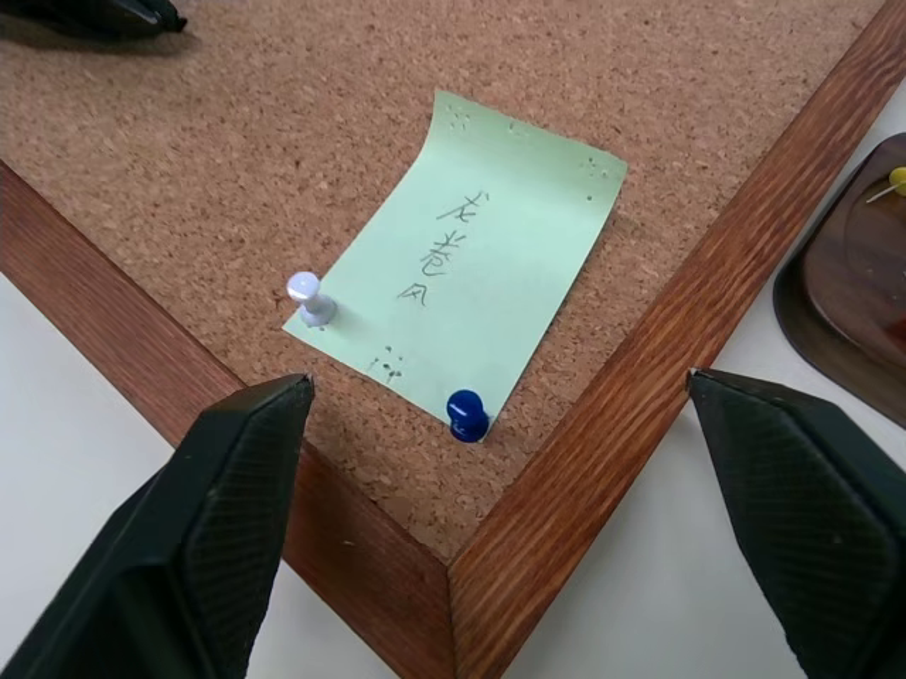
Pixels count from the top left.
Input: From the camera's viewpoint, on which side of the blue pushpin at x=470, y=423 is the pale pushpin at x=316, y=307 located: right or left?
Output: left
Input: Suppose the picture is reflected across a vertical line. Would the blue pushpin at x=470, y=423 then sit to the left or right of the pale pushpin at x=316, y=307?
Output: left
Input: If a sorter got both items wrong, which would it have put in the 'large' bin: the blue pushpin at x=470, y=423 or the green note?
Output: the blue pushpin
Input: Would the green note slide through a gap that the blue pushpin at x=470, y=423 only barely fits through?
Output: no
